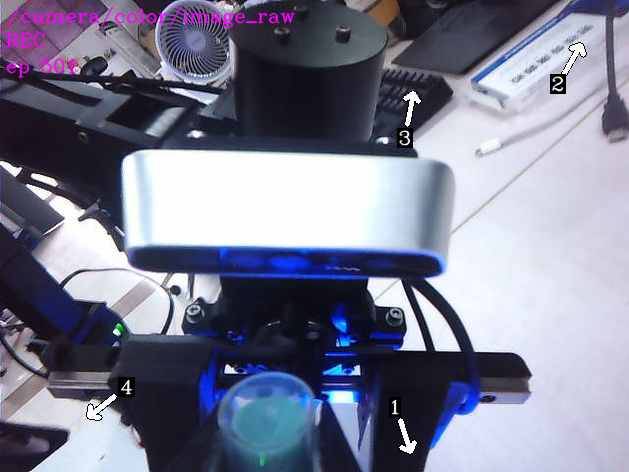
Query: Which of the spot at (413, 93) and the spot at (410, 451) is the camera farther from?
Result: The spot at (413, 93).
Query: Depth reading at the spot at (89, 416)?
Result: 53 cm.
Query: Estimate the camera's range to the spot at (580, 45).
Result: 47 cm.
